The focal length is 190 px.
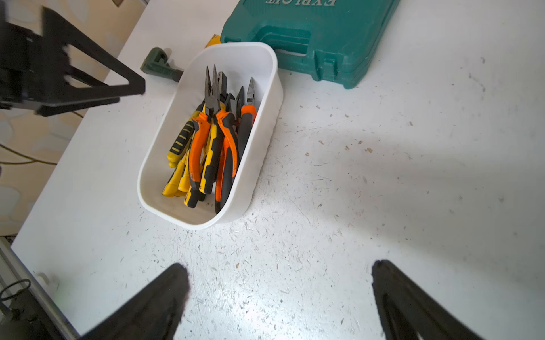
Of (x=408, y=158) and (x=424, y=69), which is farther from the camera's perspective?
(x=424, y=69)

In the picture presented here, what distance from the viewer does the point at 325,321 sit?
7.93 inches

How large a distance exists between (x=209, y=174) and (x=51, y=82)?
0.517ft

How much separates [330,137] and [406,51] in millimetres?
151

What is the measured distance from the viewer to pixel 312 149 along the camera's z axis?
0.262 meters

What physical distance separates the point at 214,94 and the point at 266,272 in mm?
245

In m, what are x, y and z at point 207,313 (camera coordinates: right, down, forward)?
(-0.088, 0.177, 0.244)

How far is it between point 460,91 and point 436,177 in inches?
4.14

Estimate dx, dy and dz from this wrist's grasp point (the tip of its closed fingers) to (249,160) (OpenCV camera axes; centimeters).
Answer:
(-3.2, -5.8, 13.5)

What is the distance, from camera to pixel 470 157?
20.2cm

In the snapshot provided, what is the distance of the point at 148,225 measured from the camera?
0.319m

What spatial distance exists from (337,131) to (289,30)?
15.2 centimetres

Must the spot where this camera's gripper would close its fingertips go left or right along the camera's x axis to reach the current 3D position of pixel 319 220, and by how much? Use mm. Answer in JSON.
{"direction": "right", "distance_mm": 53}

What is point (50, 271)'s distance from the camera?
0.365 metres

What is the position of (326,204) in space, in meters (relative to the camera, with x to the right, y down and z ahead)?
(0.062, 0.044, 0.235)

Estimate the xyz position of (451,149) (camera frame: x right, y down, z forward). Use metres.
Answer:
(0.193, -0.018, 0.210)

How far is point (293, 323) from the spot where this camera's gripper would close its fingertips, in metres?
0.161

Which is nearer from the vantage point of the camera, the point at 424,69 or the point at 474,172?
the point at 474,172

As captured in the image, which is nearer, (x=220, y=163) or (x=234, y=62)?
(x=220, y=163)

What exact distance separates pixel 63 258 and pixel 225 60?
0.462 m

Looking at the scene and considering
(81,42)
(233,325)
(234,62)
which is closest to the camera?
(81,42)

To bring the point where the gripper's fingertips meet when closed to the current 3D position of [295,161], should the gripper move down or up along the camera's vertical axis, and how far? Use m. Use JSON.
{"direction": "up", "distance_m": 0.057}

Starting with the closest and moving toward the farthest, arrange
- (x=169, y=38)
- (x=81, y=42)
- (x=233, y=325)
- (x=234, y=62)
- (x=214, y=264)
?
(x=81, y=42) → (x=233, y=325) → (x=214, y=264) → (x=234, y=62) → (x=169, y=38)

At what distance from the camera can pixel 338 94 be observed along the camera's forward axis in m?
0.274

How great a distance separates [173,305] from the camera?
0.089 meters

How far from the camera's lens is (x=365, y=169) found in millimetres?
233

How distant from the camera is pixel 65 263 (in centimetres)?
35.7
